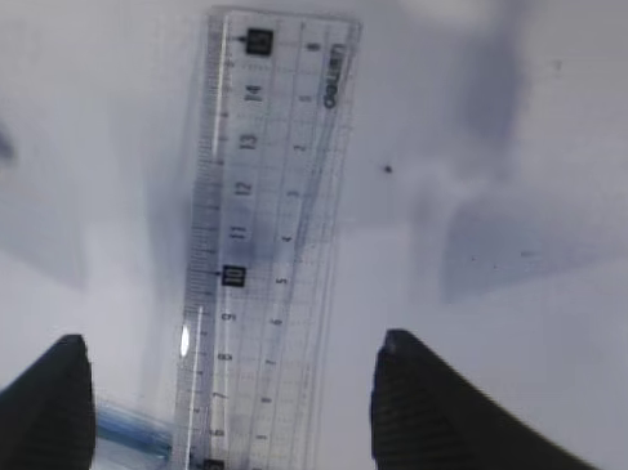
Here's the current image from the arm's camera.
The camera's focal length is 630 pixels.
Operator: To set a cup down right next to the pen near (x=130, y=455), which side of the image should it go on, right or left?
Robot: left
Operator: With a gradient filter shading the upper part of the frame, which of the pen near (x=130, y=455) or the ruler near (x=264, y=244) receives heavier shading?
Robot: the ruler
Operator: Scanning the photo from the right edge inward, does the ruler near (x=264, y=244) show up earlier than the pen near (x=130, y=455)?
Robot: yes
